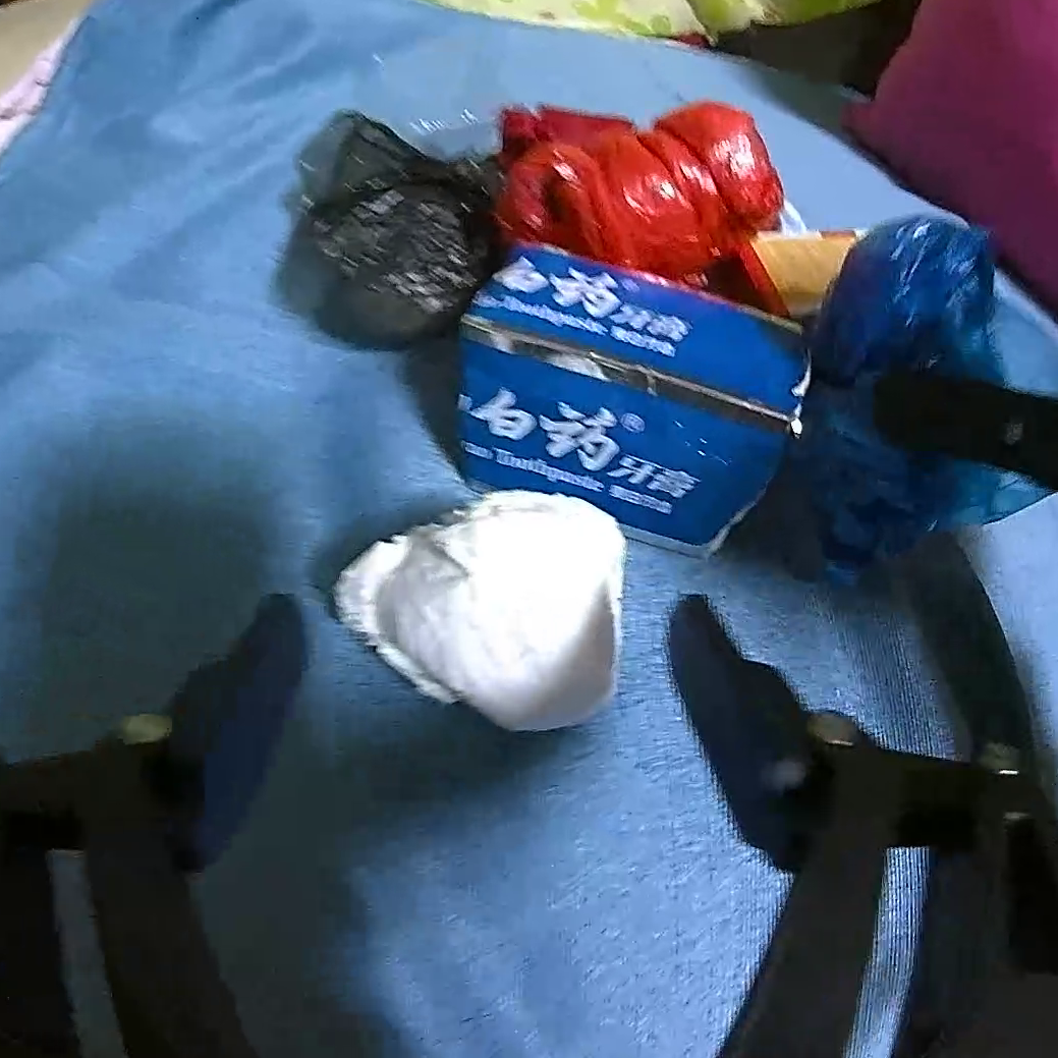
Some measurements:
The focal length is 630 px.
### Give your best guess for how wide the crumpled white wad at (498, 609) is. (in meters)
Approx. 0.067 m.

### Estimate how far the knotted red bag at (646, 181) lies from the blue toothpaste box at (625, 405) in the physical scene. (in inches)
Approx. 2.8 in.

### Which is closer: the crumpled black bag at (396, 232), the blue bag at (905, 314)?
The blue bag.

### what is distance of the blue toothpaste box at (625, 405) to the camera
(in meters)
Approx. 0.154 m.

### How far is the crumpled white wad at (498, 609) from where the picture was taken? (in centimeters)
Approx. 12.7 cm.

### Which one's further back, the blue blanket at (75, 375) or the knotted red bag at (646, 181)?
The blue blanket.

